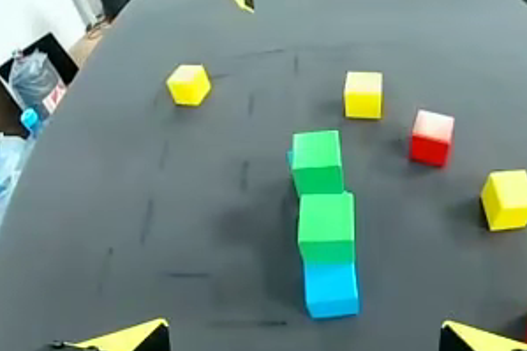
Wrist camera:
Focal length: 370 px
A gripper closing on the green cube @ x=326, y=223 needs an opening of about 0.029 m.
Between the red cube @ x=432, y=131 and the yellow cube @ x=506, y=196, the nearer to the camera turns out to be the yellow cube.
